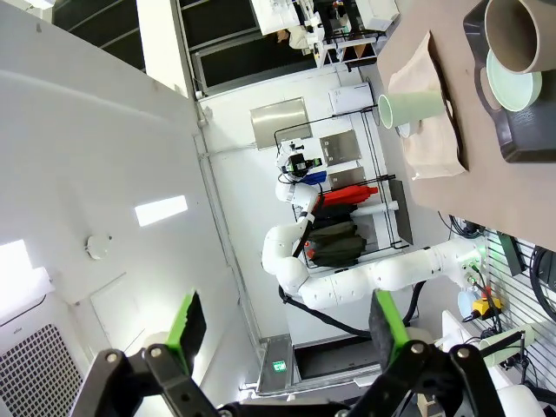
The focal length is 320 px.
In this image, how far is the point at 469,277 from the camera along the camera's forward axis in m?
0.923

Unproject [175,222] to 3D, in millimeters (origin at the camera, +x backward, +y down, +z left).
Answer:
(-3092, 66, 1077)

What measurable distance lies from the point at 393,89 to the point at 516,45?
31.22 inches

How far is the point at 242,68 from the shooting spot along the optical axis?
163.85 inches

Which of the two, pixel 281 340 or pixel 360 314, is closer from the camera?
pixel 360 314

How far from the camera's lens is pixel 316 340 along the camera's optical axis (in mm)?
4754

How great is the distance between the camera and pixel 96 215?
1914 mm

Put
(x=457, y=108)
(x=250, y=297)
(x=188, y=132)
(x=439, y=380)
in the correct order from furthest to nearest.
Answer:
(x=250, y=297)
(x=188, y=132)
(x=457, y=108)
(x=439, y=380)

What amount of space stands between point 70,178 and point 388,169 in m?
3.827

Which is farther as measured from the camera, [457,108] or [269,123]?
[269,123]

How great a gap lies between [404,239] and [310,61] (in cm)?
283.6

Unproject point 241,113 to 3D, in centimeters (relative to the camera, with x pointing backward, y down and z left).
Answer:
(-424.6, -144.5, 57.1)

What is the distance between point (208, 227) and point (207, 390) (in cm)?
199.5

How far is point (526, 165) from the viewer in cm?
44.1

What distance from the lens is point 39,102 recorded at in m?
1.446

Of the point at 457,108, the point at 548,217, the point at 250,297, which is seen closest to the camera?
the point at 548,217

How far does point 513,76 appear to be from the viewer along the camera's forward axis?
0.343 m

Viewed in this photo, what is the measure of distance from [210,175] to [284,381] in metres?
3.067

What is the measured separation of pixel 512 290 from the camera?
75.1cm

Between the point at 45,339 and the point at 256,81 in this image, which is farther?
the point at 256,81

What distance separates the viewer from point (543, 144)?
37.2cm

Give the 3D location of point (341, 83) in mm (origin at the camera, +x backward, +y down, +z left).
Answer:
(-4100, -1854, -841)

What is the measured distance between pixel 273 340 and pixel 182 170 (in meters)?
3.062
